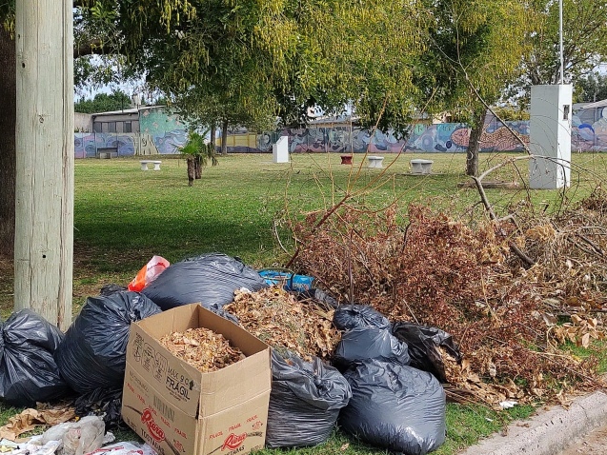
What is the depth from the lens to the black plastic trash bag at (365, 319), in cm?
422.3
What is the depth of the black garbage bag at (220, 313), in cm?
400.8
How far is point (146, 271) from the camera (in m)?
4.828
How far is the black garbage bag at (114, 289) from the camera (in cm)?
450.8
